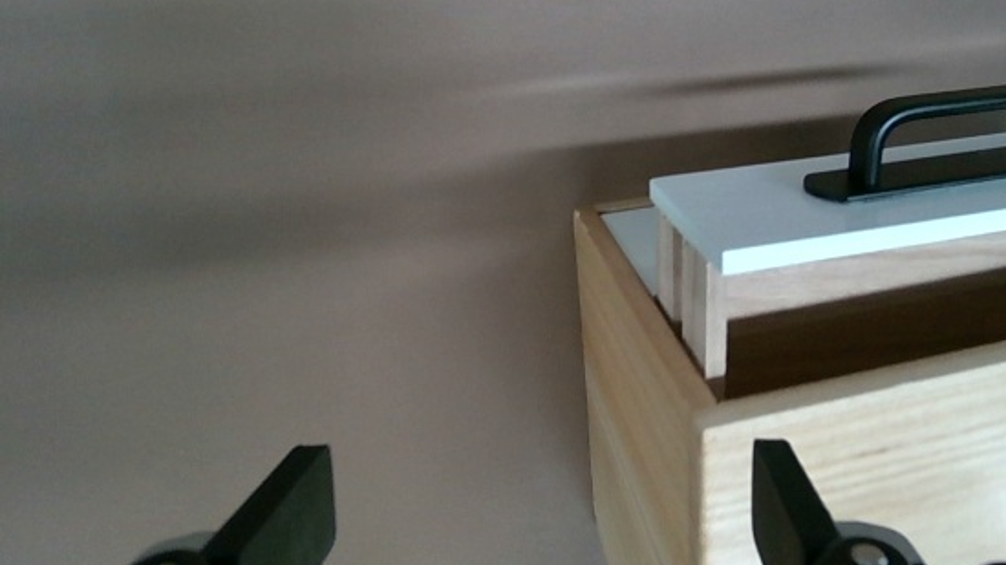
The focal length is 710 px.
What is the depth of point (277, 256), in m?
0.390
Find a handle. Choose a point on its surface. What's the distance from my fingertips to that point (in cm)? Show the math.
Where the fingertips would meet: pixel (546, 455), depth ≈ 16.4 cm
Handle: pixel (864, 180), depth ≈ 27.9 cm
Forward = object depth − fingertip depth = 27.9 − 16.4 = 11.5 cm
Right of the fingertips ≈ 11.8 cm
Down from the fingertips ≈ -6.5 cm
Total distance = √(forward² + right² + down²) = √(11.5² + 11.8² + (-6.5)²) = 17.7 cm
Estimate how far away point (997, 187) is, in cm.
27.9
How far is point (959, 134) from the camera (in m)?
0.480
